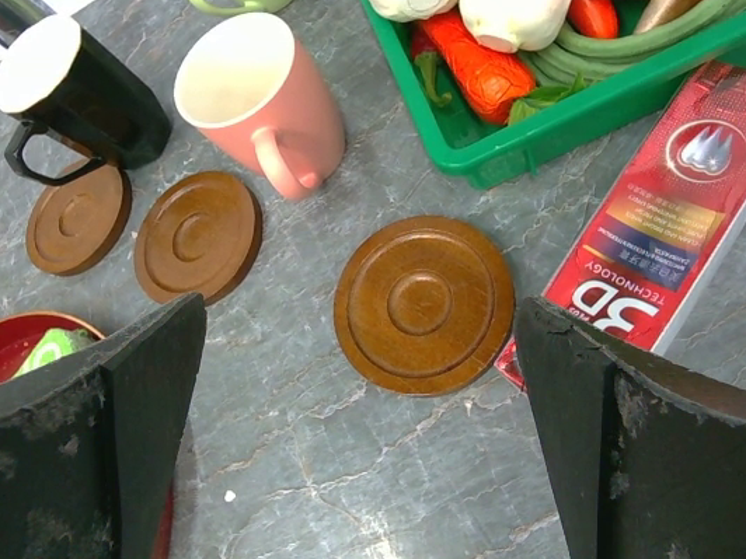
- If the gripper slid straight sideways into the black mug, which side of the black mug, as the camera sees it, would not take the hit, right or left?
= left
- Which side edge of the image, left or right, would the black mug reach first if pushed sideways along the shortest route out?
= left
- If each half of the frame held a separate inventory, which half's inventory, right or left, would contain the red toothpaste box at pixel (634,276)?
= right
